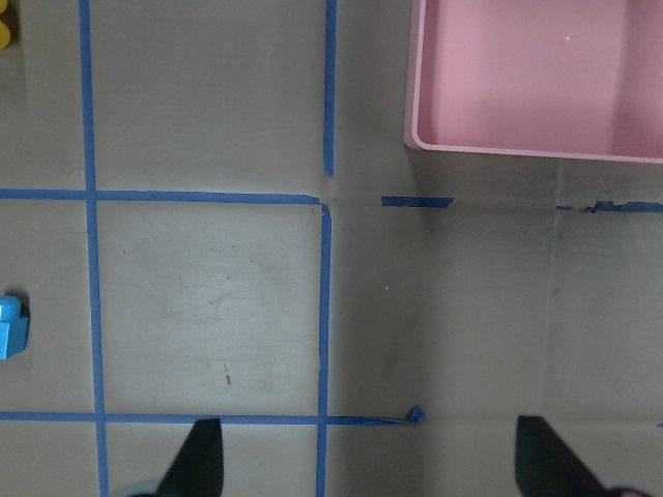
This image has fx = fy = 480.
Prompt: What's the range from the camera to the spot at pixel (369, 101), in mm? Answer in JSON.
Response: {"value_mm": 480}

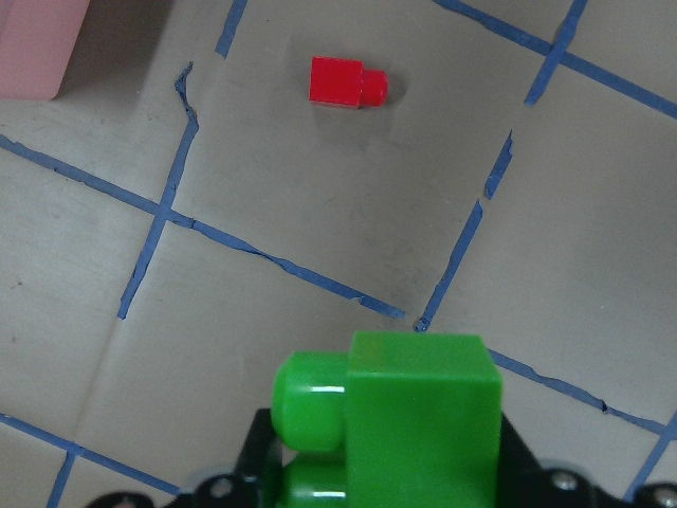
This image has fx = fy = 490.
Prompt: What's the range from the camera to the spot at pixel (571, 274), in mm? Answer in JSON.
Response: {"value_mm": 407}

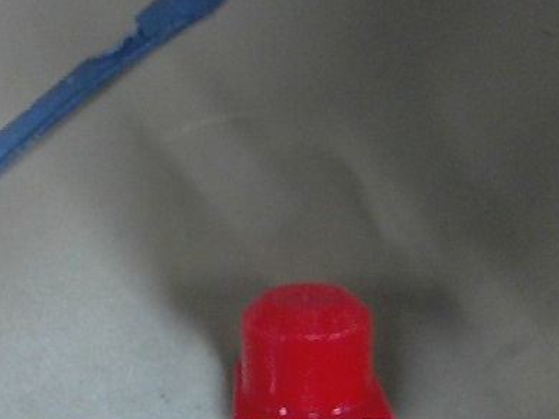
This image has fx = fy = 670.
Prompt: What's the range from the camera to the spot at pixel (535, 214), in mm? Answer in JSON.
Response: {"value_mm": 160}

